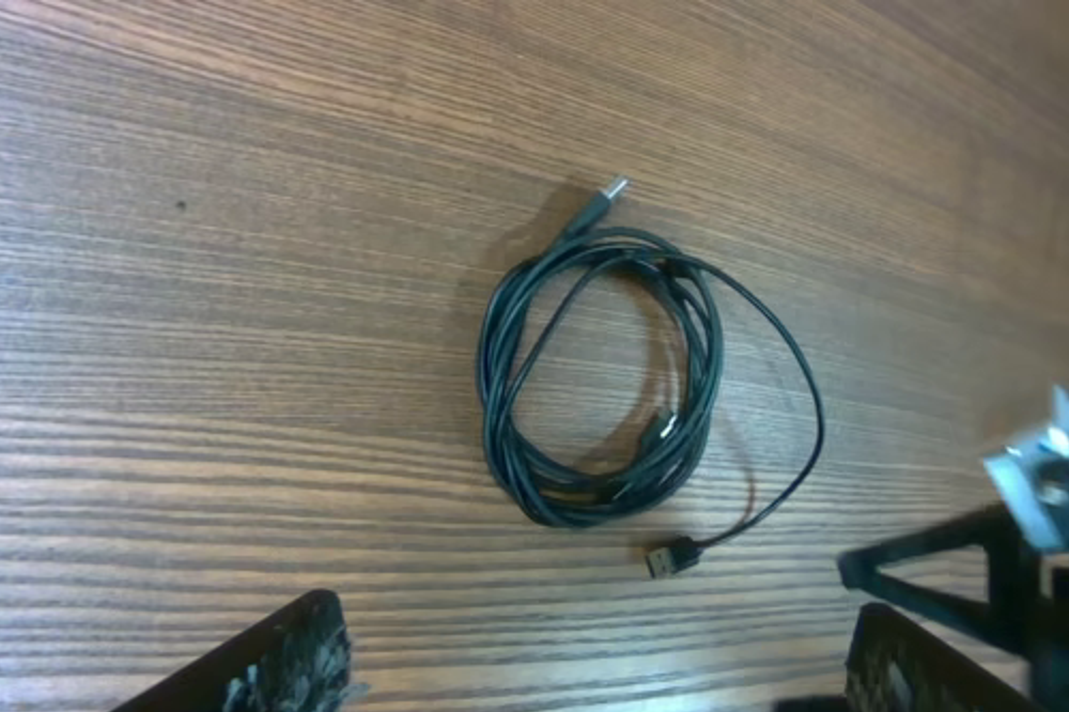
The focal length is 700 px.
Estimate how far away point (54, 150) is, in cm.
22.3
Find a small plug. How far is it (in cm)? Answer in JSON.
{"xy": [676, 556], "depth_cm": 34.4}
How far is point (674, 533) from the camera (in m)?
0.353
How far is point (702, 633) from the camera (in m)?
0.363
